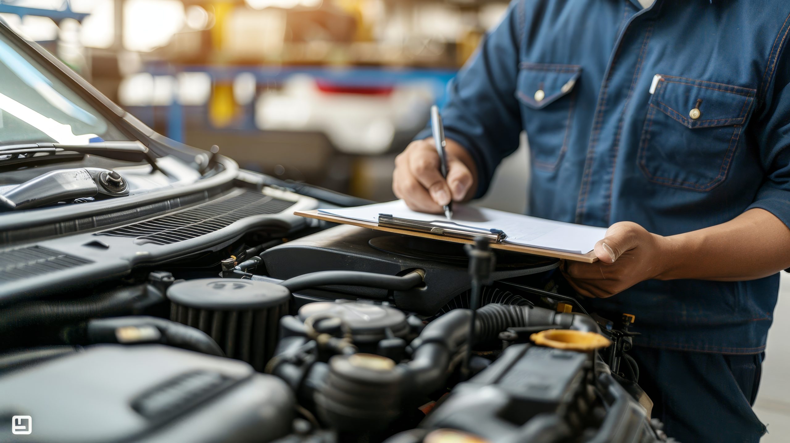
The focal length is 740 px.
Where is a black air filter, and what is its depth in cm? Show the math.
Location: (232, 313)
Edge pixels: (168, 291), (276, 329)
Size in pixels = √((276 - 168)² + (329 - 291)²) = 114 px
Real size ≈ 9.6 cm
Distance = focal length × real size / size in pixels = 740 × 9.6 / 114 = 62.3 cm
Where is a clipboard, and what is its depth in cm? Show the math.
Location: (443, 235)
Edge pixels: (294, 211), (597, 259)
Size in pixels = √((597 - 294)² + (259 - 211)²) = 307 px
Real size ≈ 31.1 cm
Distance = focal length × real size / size in pixels = 740 × 31.1 / 307 = 75.0 cm
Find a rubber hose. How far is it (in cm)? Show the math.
Location: (354, 280)
Edge pixels: (280, 283), (422, 280)
Size in pixels = √((422 - 280)² + (283 - 280)²) = 142 px
Real size ≈ 13.4 cm
Distance = focal length × real size / size in pixels = 740 × 13.4 / 142 = 69.8 cm
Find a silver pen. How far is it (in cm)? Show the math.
Location: (441, 150)
Edge pixels: (434, 105), (450, 218)
Size in pixels = √((450 - 434)² + (218 - 105)²) = 114 px
Real size ≈ 14.5 cm
Distance = focal length × real size / size in pixels = 740 × 14.5 / 114 = 94.1 cm
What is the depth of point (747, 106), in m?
0.91
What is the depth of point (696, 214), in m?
0.96
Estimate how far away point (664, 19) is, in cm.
97.8
